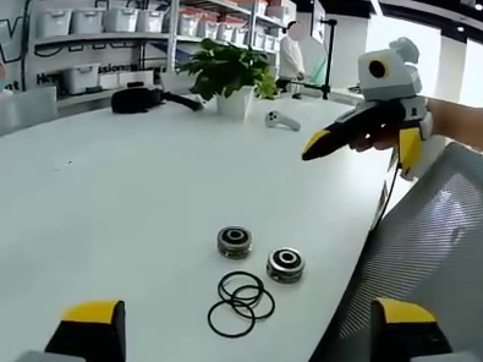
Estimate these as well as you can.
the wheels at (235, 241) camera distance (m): 0.293
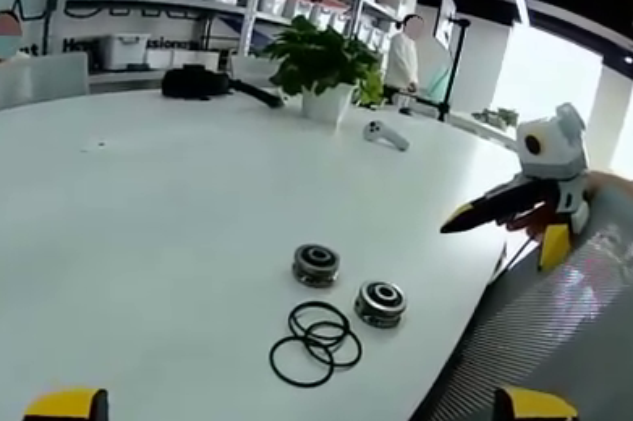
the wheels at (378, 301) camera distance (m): 0.264
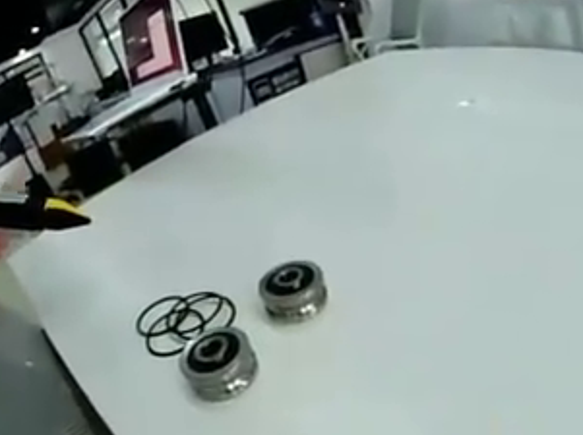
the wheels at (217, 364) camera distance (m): 0.211
